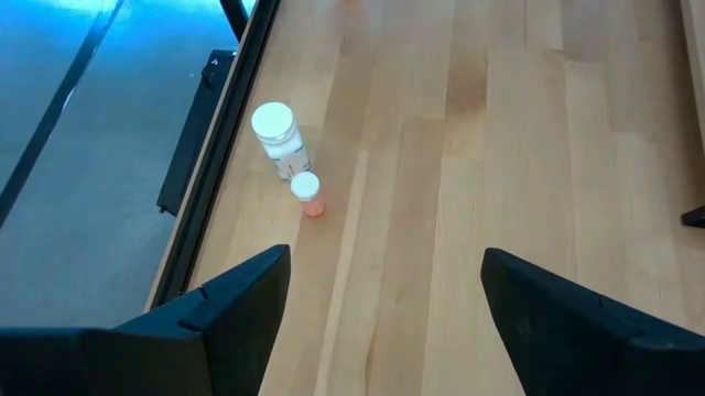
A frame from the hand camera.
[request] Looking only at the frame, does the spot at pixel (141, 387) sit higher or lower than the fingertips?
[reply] Lower
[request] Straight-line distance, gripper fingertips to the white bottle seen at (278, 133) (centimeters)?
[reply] 24.4 cm
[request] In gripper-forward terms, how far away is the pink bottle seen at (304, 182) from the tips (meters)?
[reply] 0.219 m
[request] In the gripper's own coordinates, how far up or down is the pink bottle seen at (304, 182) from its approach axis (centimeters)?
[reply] Down 4.0 cm
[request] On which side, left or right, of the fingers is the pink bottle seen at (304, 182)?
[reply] Left
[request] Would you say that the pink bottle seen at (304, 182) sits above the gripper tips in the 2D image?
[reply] Yes
